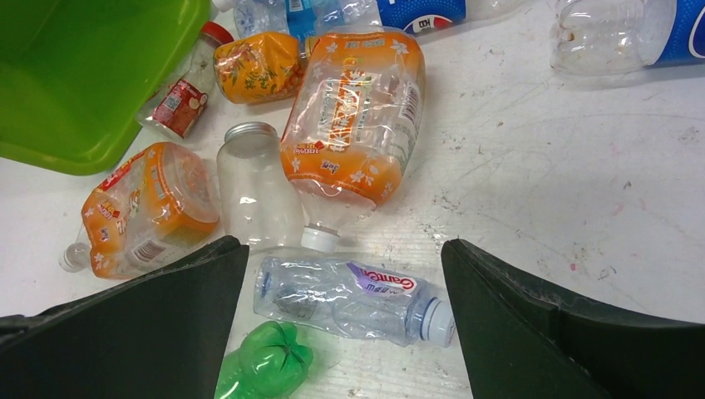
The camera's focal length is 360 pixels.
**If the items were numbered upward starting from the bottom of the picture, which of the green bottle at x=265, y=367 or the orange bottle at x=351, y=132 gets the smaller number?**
The green bottle

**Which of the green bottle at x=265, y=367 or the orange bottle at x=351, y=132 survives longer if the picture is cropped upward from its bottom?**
The orange bottle

